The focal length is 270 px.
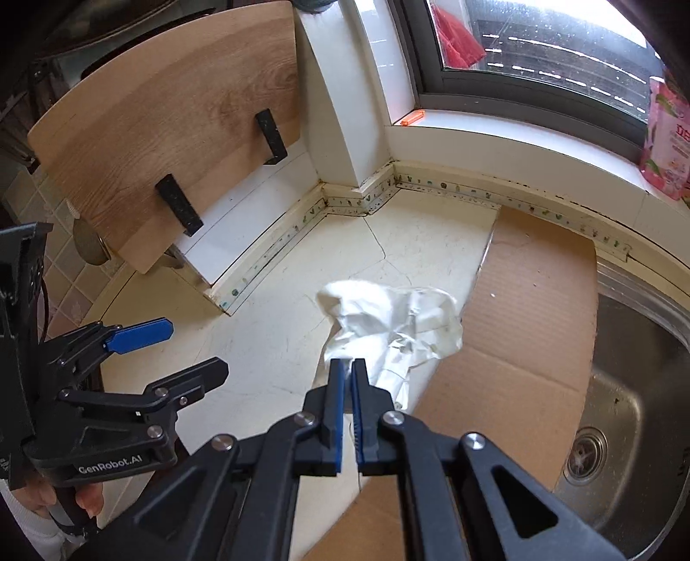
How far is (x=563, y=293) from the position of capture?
0.23m

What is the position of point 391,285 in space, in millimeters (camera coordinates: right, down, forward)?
(56, -14, 317)

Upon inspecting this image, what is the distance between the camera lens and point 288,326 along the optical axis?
32.4cm

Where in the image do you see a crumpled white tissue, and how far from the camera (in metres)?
(393,328), 0.151 metres

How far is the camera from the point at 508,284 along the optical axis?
260 millimetres

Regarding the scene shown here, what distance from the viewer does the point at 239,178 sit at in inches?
11.87

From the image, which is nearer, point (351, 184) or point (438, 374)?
point (438, 374)

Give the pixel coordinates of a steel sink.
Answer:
[625,389]

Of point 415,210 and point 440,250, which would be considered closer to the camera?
point 440,250

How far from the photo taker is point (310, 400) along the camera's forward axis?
0.312 ft

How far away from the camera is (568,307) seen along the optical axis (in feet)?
0.72

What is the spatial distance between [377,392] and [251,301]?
31.3cm

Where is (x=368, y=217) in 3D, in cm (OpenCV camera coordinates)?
(3.6, -12.7, 41.0)

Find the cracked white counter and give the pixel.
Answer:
(276, 345)

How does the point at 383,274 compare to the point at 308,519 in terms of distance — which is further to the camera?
the point at 383,274

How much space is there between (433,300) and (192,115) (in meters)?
0.28

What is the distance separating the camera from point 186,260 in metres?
0.31

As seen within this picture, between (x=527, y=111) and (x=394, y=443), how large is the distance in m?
0.51

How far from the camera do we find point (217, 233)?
1.092 ft

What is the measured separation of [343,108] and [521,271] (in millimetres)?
321

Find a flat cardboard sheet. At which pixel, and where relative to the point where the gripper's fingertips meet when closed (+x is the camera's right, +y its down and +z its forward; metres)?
(535,311), offset (0.204, -0.021, 0.103)
